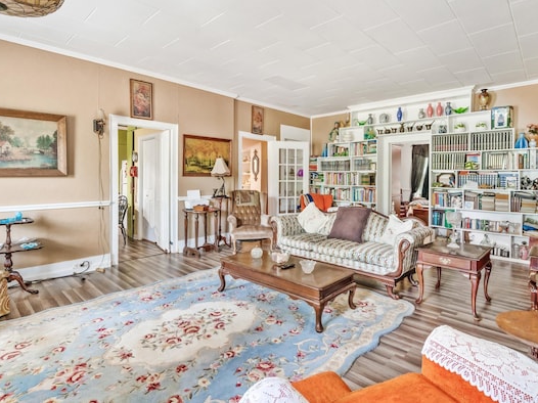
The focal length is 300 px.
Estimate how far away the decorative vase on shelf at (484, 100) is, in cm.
511.7
